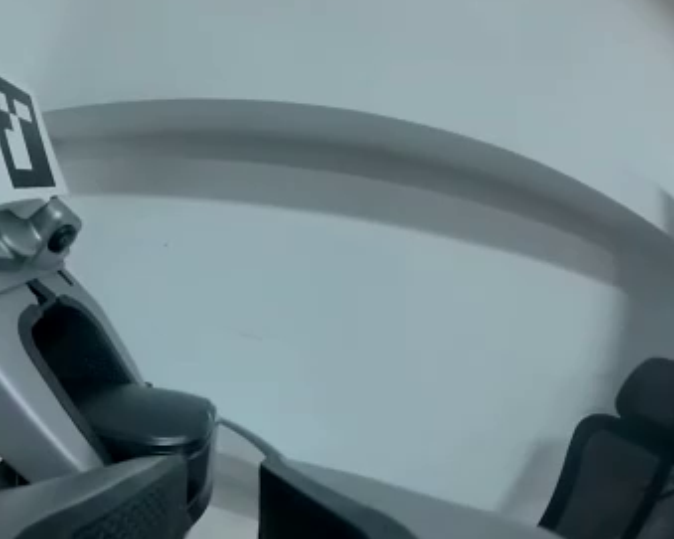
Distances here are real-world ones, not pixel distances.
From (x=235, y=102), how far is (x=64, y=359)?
515 millimetres

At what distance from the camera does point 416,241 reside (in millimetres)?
707

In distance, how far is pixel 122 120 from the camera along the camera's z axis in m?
0.502

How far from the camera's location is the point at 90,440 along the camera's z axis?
3.00 inches

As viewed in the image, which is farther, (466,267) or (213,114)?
(466,267)

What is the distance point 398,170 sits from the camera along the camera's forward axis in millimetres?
705

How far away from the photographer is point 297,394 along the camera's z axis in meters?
0.632

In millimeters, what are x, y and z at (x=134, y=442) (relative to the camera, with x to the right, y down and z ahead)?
(-75, 68, 86)

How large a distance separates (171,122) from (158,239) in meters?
0.260

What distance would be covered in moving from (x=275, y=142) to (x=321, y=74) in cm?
18.7

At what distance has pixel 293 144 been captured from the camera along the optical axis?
2.153ft

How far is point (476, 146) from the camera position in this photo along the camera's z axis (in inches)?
23.42

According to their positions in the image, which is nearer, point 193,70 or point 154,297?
point 193,70

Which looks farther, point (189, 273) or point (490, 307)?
point (490, 307)

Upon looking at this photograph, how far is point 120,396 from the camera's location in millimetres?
114

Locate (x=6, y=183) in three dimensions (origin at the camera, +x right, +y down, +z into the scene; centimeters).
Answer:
(-11.0, -3.6, 6.3)

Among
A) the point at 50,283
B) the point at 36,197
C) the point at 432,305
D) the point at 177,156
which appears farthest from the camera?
the point at 432,305

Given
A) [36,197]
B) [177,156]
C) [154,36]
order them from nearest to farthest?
[36,197] → [154,36] → [177,156]

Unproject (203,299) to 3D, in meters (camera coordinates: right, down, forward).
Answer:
(-0.283, 0.061, 0.600)

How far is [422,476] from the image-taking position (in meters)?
0.692

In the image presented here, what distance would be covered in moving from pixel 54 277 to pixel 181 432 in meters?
0.113

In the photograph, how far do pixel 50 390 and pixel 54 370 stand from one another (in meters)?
0.070

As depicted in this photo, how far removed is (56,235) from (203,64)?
528 mm
